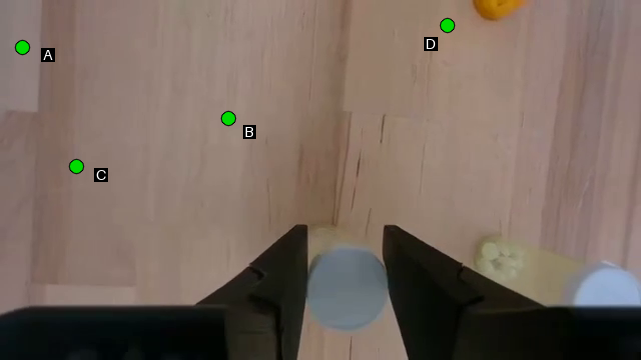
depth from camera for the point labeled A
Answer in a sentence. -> The camera's distance to the point labeled A comes out to 140 mm.
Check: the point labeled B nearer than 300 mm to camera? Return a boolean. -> true
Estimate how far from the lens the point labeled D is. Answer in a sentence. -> The point labeled D appears at a camera distance of 159 mm.
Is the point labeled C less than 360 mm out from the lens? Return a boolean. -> true
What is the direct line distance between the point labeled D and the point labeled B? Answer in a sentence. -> Taking depth into account, the point labeled D and the point labeled B are 116 mm apart.
